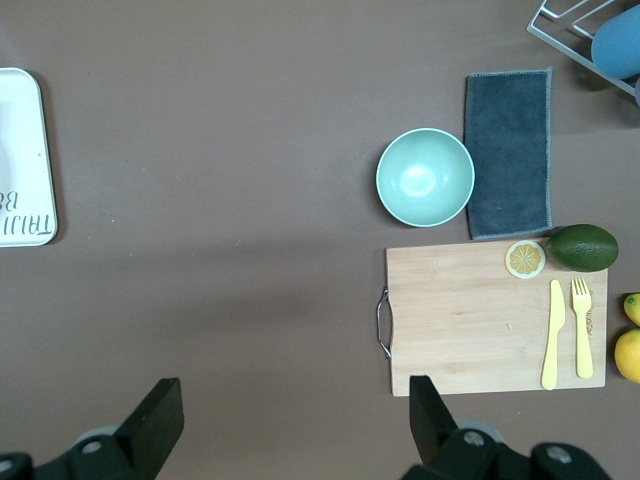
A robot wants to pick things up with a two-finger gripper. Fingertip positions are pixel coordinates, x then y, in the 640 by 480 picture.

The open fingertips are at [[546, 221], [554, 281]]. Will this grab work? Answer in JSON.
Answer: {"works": false, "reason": "slips"}

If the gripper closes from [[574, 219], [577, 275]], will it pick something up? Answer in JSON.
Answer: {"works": true}

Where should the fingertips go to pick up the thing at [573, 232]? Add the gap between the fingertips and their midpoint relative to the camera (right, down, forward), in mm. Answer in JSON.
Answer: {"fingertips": [[567, 276], [585, 216]], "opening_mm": 87, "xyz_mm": [357, 8, 539]}

